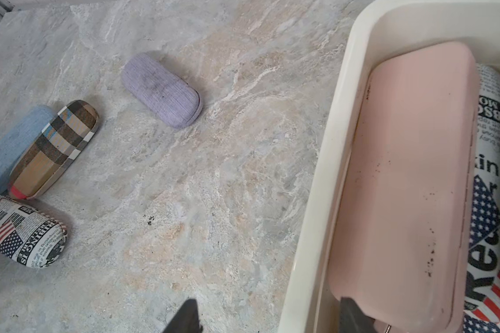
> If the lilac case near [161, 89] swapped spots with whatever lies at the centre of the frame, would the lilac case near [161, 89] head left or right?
right
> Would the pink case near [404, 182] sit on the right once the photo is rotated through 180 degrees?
no
